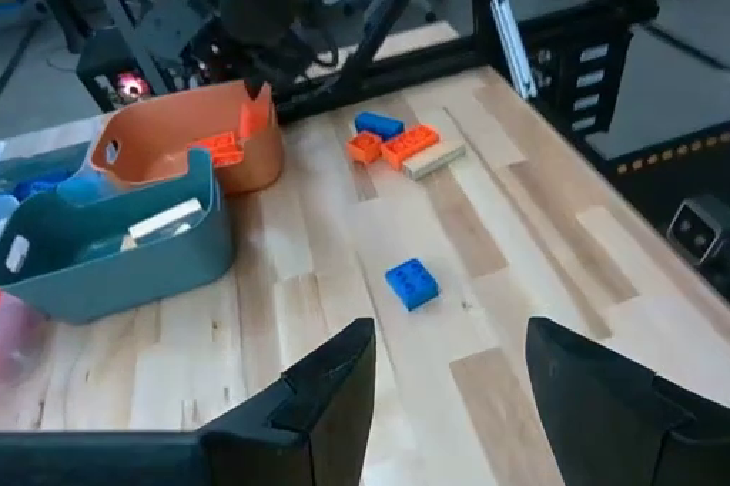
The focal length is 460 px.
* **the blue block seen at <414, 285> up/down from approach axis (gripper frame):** Down 105 mm
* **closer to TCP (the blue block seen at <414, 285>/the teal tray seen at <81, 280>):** The blue block
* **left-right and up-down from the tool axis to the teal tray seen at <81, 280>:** Left 302 mm, then down 99 mm
